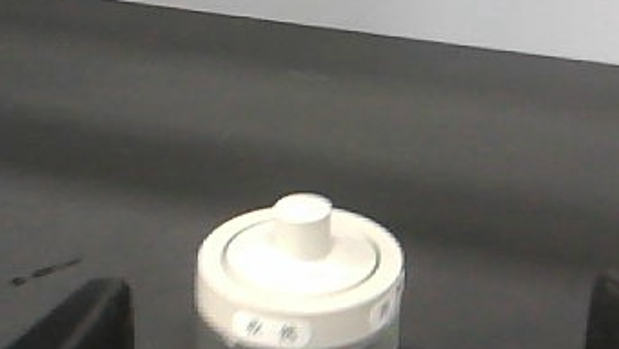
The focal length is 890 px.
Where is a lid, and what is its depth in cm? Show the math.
Location: (298, 273)
Edges: (196, 272), (402, 272)
Apparent span = 402 − 196 = 206 px
Actual span ≈ 8.0 cm
Depth = focal length × actual span / apparent span = 890 × 8.0 / 206 = 34.6 cm
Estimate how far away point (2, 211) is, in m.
0.544
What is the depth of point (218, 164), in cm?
62.0
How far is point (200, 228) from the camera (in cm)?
53.7
